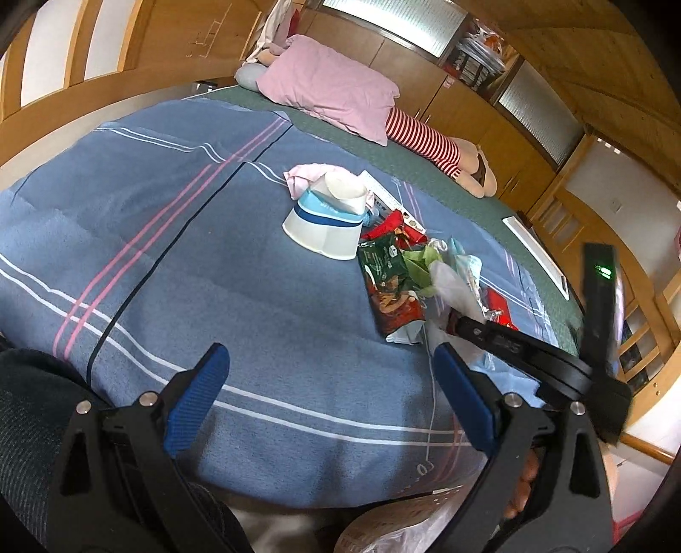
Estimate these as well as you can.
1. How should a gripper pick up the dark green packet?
Pinch it gently by an edge and lift slowly, so the packet isn't crushed or torn.
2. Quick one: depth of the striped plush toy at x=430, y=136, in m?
It's about 0.978 meters away.
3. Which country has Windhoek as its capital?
Namibia
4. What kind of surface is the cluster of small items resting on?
They are on a blue cloth with white, pink and black lines, spread over a table.
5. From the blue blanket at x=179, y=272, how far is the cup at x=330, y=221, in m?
I'd say 0.159 meters.
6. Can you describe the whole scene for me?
A gripper with blue pads reaches over a cloth-covered table holding a pile of colourful packets and a white and blue container. Behind it is a green padded surface with a pink pillow and something in red and white stripes. Wooden cabinets and curved wooden railings surround the area.
